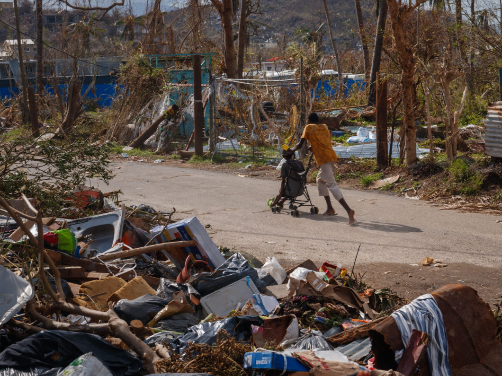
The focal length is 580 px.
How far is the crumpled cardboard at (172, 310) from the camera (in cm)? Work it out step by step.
Endpoints: (146, 326), (193, 309)
Actual size ≈ 41.2 cm
Apparent size = √((193 - 146)² + (326 - 309)²) = 50 px
Distance = focal length · actual size / apparent size = 580 · 41.2 / 50 = 477.9 cm
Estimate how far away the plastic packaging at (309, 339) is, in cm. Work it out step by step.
Endpoints: (290, 346), (334, 347)
Actual size ≈ 30.5 cm
Apparent size = √((334 - 290)² + (347 - 346)²) = 44 px
Distance = focal length · actual size / apparent size = 580 · 30.5 / 44 = 402.0 cm
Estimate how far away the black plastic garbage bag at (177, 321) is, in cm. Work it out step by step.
Endpoints: (156, 331), (197, 316)
Actual size ≈ 34.9 cm
Apparent size = √((197 - 156)² + (331 - 316)²) = 44 px
Distance = focal length · actual size / apparent size = 580 · 34.9 / 44 = 460.0 cm
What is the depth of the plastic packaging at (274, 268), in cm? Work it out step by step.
Endpoints: (266, 260), (284, 279)
Actual size ≈ 27.1 cm
Apparent size = √((284 - 266)² + (279 - 260)²) = 26 px
Distance = focal length · actual size / apparent size = 580 · 27.1 / 26 = 604.5 cm
